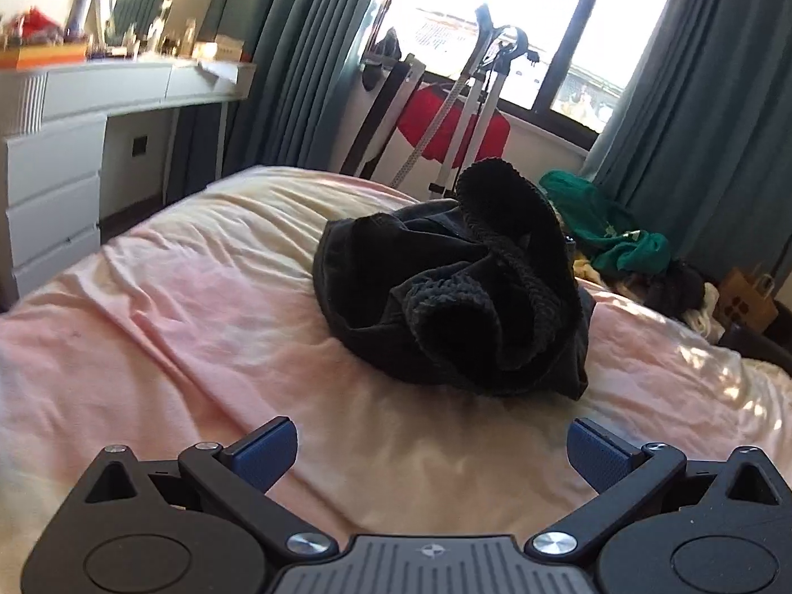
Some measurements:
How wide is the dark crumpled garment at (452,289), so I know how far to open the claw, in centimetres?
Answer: 21.2 centimetres.
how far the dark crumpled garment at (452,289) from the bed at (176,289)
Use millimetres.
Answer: 234 millimetres.
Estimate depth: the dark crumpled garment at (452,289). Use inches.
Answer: 11.9 inches.
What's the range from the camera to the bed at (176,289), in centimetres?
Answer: 31.4 centimetres.
